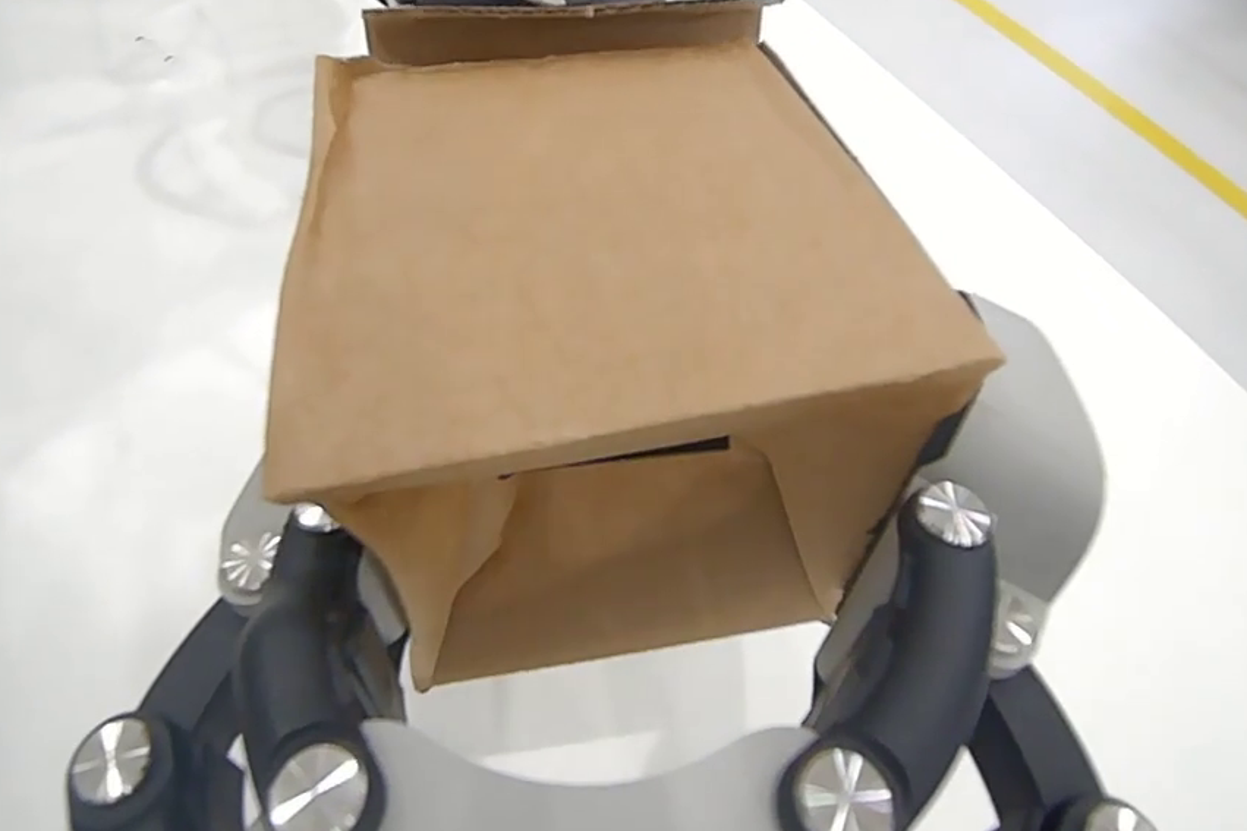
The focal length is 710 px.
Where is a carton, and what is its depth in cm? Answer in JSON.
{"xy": [591, 266], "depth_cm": 10.2}
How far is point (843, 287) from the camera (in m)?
0.10
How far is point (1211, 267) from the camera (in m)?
1.29
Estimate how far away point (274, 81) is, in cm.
33.4
